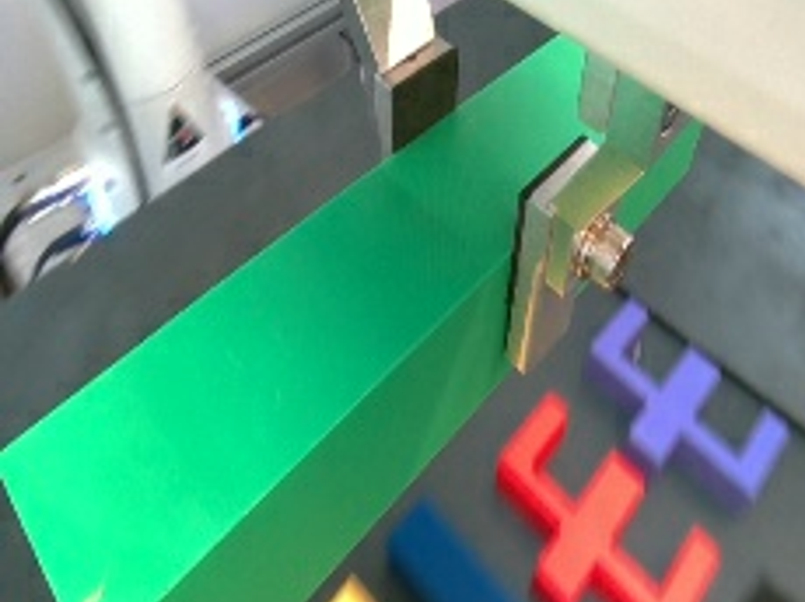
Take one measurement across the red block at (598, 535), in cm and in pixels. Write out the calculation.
Physical span ≈ 10.2 cm
Opposite edges: (544, 596), (643, 487)
Apparent span = sqrt((643 - 544)^2 + (596 - 487)^2) = 147 px
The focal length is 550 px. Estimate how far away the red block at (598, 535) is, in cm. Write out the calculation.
Depth = focal length * physical span / apparent span = 550 * 10.2 / 147 = 38.2 cm
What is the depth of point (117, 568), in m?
0.10
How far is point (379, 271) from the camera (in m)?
0.13
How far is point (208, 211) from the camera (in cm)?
38.2
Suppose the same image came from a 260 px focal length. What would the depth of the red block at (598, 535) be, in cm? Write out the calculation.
Depth = focal length * physical span / apparent span = 260 * 10.2 / 147 = 18.0 cm
